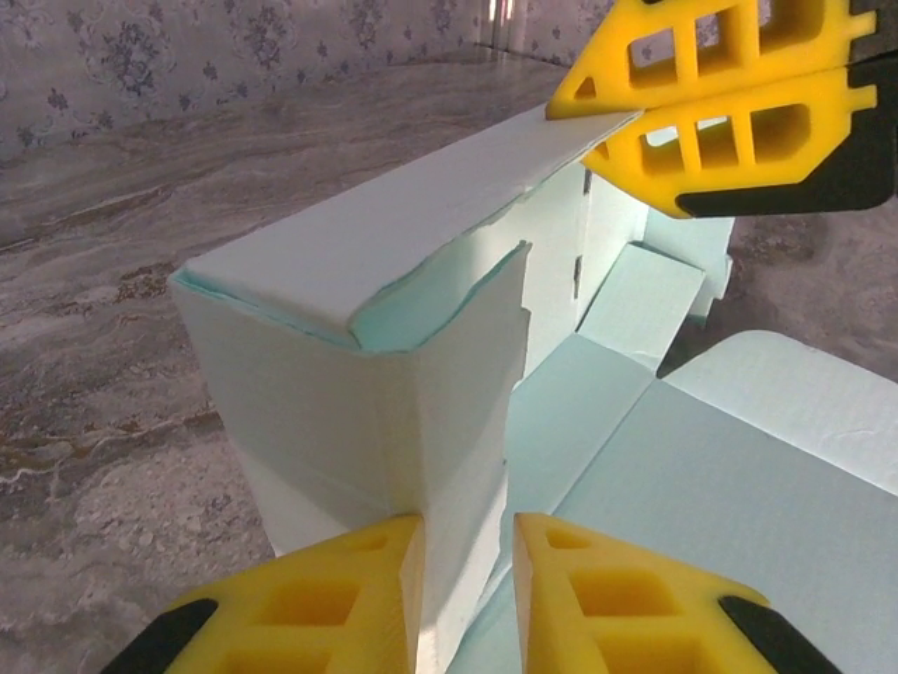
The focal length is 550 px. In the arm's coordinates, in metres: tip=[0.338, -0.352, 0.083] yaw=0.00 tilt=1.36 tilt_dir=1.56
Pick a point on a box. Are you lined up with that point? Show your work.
Box: at (351, 393)
Spot straight below the gripper: (451, 657)
Offset right in the image ≈ -0.017 m
Offset up in the image ≈ 0.001 m
Image right, in the arm's axes = (cos(yaw), sin(yaw)) = (cos(0.00), sin(0.00)) = (1.000, 0.000)
Image up, in the arm's axes = (-sin(yaw), cos(yaw)) = (0.000, 1.000)
Move = offset right × image right + offset up × image up = -0.017 × (1.000, 0.000) + 0.001 × (0.000, 1.000) = (-0.017, 0.001) m
New position = tip + move = (0.338, -0.352) + (-0.017, 0.001) = (0.321, -0.351) m
Distance to move = √((-0.017)² + 0.001²) = 0.017 m
Lined up (within 0.02 m)? 0.017 < 0.02, so yes
